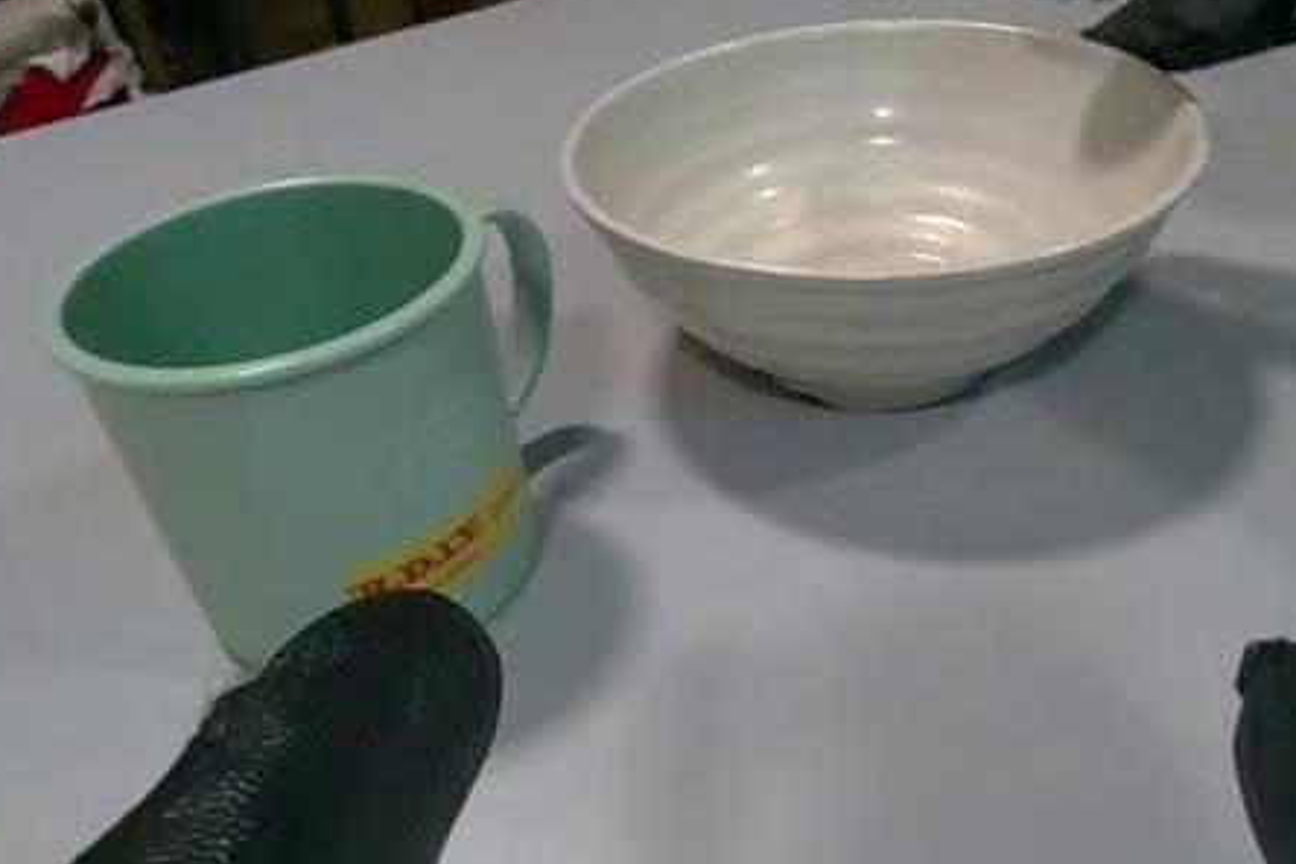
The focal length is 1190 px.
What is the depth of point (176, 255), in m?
0.242
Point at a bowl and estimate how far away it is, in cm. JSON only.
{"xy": [874, 208], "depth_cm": 36.4}
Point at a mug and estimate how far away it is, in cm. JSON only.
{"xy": [302, 378], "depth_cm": 19.5}
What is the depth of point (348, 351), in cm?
19.5
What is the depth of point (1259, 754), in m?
0.096
